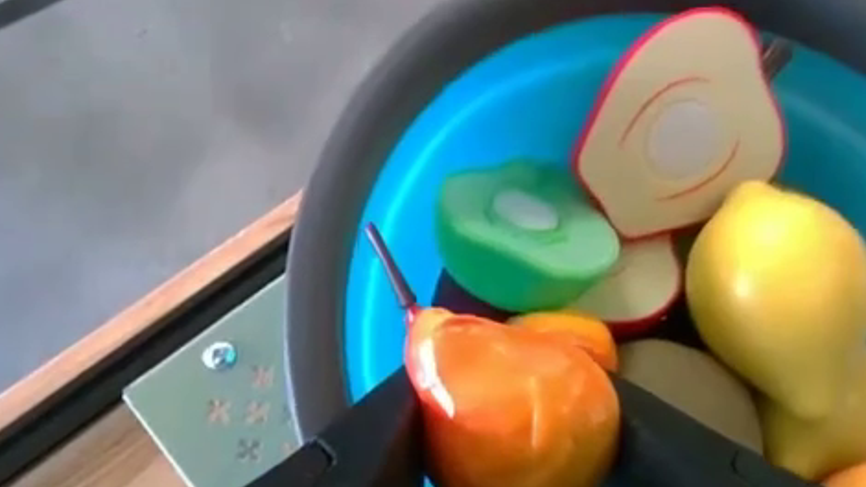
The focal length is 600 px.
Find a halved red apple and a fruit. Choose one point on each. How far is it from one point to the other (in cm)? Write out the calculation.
Halved red apple: pixel (686, 130), depth ≈ 15.5 cm
Fruit: pixel (526, 238), depth ≈ 14.1 cm
Offset across the image ≈ 5.3 cm
Depth offset = 15.5 - 14.1 = 1.4 cm
Straight-line distance = √(offset across the image² + depth offset²) = √(5.3² + 1.4²) = 5.5 cm
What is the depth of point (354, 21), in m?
1.500
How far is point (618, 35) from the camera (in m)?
0.159
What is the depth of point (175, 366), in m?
0.178
